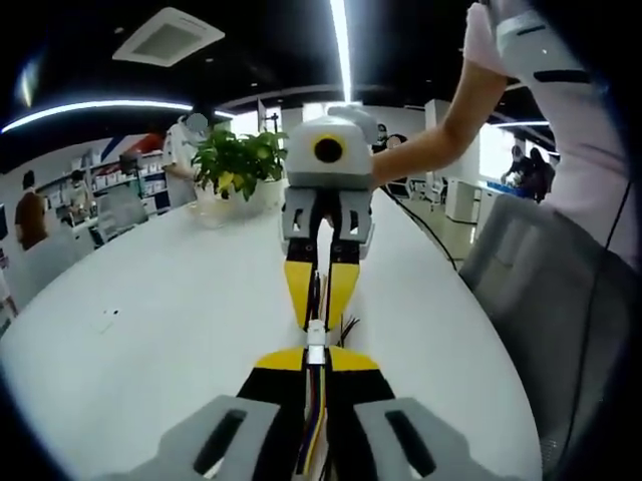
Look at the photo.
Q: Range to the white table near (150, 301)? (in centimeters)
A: about 27.3 centimeters
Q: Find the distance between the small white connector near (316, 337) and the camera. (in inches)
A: about 4.9 inches
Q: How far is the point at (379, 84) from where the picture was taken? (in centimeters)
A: about 379.0 centimeters
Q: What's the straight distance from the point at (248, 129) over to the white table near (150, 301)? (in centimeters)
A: about 622.1 centimeters
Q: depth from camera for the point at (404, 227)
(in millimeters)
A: about 554 millimeters
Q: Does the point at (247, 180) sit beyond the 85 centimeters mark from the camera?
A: no
